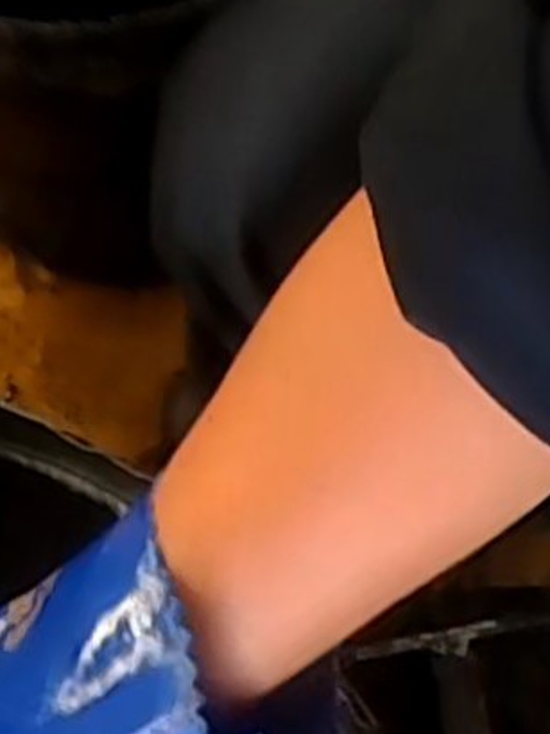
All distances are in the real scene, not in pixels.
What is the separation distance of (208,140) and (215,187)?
0.013m

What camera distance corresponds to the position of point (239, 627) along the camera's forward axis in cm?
27.5

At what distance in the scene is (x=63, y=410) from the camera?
775mm

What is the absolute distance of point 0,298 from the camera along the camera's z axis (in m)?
0.806

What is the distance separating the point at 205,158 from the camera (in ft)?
1.013

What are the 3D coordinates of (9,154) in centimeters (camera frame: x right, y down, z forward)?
(-14.8, -11.8, 61.8)

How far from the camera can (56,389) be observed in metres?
0.783

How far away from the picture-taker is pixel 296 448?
26.0 centimetres

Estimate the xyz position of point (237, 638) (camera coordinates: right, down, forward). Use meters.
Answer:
(-0.009, 0.063, 0.277)

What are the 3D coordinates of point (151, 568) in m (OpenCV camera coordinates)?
(-0.029, 0.046, 0.272)

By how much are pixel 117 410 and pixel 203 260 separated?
1.548 ft

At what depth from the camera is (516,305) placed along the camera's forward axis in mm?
226

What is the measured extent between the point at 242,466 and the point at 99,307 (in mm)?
560

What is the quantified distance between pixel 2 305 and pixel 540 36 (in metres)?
0.614

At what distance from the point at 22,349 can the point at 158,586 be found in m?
0.546

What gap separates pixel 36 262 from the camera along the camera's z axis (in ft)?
2.624

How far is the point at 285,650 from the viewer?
0.923 ft
